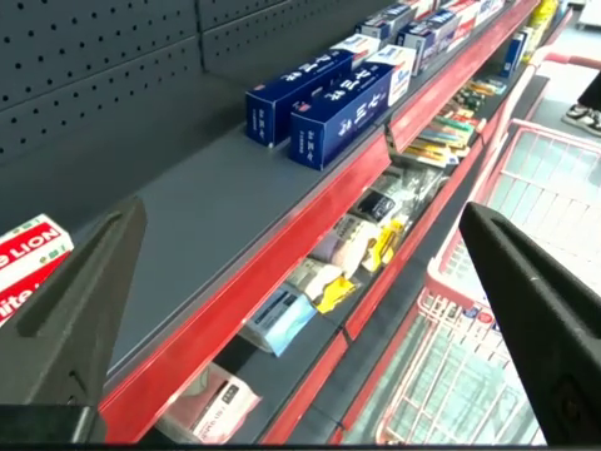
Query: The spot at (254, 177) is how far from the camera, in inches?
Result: 16.0
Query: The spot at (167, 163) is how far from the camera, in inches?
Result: 17.0
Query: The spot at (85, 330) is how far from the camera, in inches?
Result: 3.5
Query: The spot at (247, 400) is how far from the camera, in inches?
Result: 25.0
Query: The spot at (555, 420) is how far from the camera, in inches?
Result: 3.6
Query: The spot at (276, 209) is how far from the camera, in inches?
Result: 14.4
